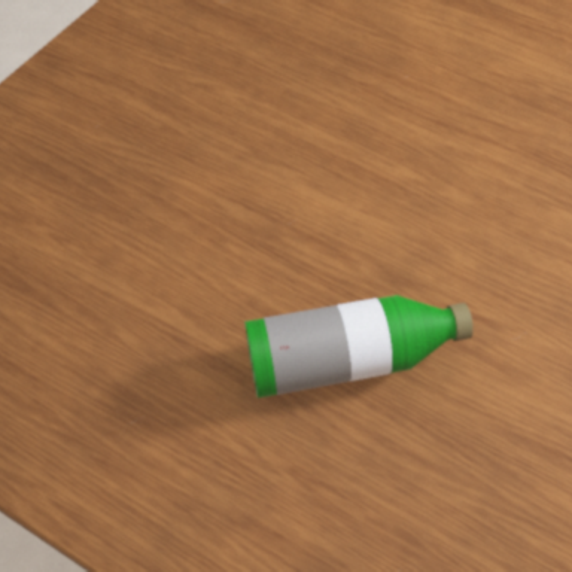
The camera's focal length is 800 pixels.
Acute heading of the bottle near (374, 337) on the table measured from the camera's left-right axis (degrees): 11 degrees
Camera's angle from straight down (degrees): 33 degrees
